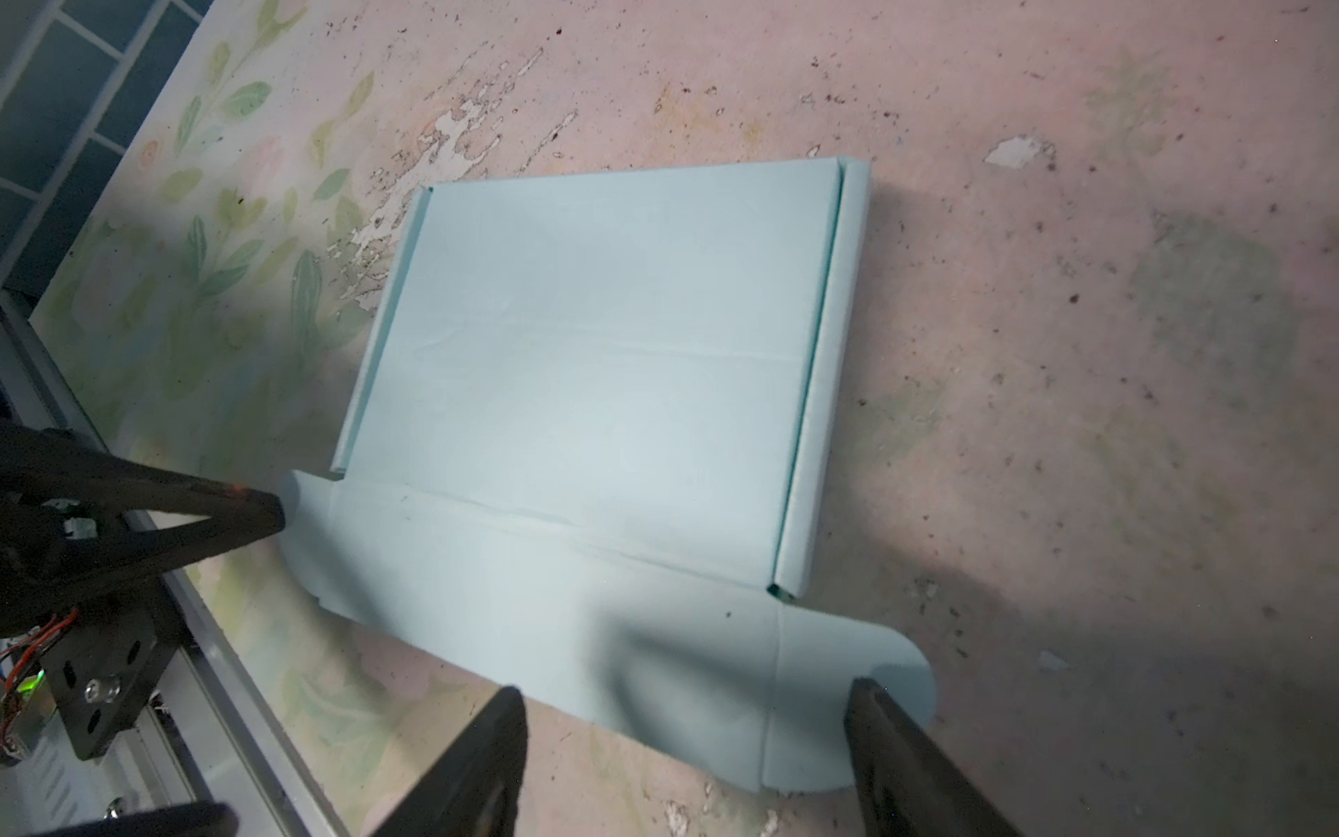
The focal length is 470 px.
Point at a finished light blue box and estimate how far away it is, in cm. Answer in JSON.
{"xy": [565, 518], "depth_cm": 12.4}
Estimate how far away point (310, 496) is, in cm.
15.7
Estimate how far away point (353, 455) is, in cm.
15.4
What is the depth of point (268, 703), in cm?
20.2
